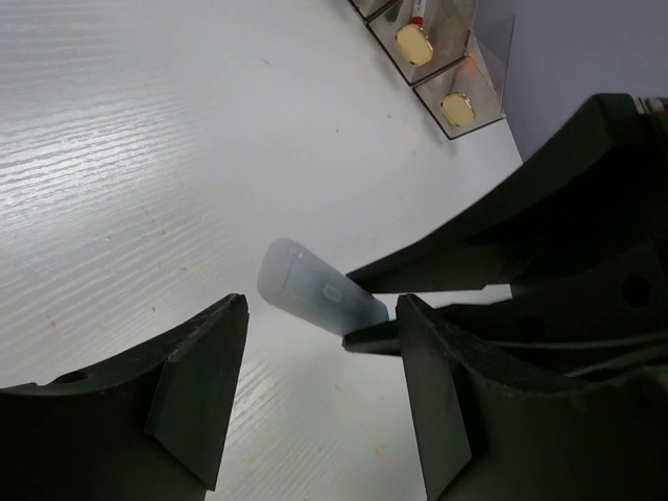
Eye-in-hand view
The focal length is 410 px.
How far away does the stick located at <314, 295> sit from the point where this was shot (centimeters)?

Along the camera's viewing axis, the stick located at <314, 295> is 14.2 centimetres out.

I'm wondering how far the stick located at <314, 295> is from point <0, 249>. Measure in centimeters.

The 3D distance between point <0, 249> and the stick located at <314, 295> comes to 13.2 centimetres.

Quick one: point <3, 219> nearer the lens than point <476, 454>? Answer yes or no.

no

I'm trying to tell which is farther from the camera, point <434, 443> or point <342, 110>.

Of point <434, 443> and point <342, 110>, the one sitting further away is point <342, 110>.

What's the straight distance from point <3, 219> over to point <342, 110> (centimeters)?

The Euclidean distance from point <3, 219> to point <342, 110> measures 24.6 centimetres.

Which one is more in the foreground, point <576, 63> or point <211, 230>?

Between point <576, 63> and point <211, 230>, the lens is nearest to point <211, 230>.

